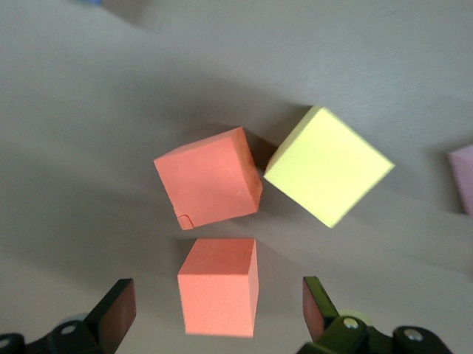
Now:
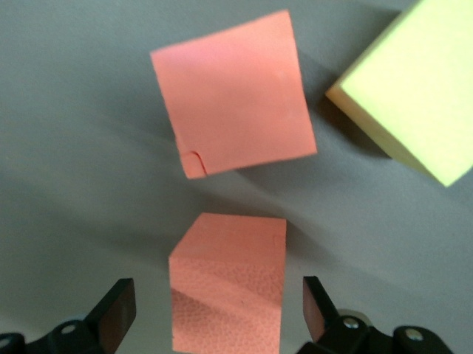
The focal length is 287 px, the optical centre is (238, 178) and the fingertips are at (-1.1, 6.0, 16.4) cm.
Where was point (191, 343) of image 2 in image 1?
[196, 327]
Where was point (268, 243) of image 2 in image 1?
[241, 258]
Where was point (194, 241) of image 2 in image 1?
[192, 262]
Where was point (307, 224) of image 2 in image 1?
[267, 239]
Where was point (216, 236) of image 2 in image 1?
[207, 256]
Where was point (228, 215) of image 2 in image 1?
[215, 239]
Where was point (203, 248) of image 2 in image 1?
[197, 268]
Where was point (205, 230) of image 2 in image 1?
[199, 252]
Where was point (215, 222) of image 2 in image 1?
[206, 245]
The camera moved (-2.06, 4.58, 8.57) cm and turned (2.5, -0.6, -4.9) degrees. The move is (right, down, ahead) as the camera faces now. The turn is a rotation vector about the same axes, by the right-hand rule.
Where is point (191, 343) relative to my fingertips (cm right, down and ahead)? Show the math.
Same point in image 1: (196, 327)
Lens distortion: small
Without the rotation = (196, 327) rotated by (-2.5, 0.6, 4.9) degrees = (185, 339)
Shift in x = 185 - 191 = -6 px, too small to triangulate
Estimated depth ≈ 14.5 cm
Right of the camera ≈ -2.4 cm
Down from the camera ≈ 8.5 cm
Offset = (right, down, depth) - fingertips = (-2.4, 8.5, 14.5) - (-1.1, 6.0, 16.4) = (-1.3, 2.5, -1.9) cm
Between the fingers? no
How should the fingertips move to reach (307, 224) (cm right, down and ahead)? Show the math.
Same point in image 1: (267, 239)
Lens distortion: small
Without the rotation = (267, 239) rotated by (-2.5, 0.6, 4.9) degrees = (264, 255)
Shift in x = 264 - 307 = -43 px
Pixels from centre = 264 - 238 = 26 px
Depth = (focal length × move right - pixels from centre × move ahead) / shift = (287 × (-2.06) - 26 × 8.57) / (-43) = (-591.22 - 222.82) / (-43) = -814.04 / (-43) = 18.9 cm
Right of the camera = (x - centre x) × depth / focal length = (307 - 238) × 18.9 / 287 = 4.5 cm
Down from the camera = (y - centre y) × depth / focal length = (224 - 178) × 18.9 / 287 = 3.0 cm
Offset = (right, down, depth) - fingertips = (4.5, 3.0, 18.9) - (-1.1, 6.0, 16.4) = (5.6, -3.0, 2.5) cm
Between the fingers? no
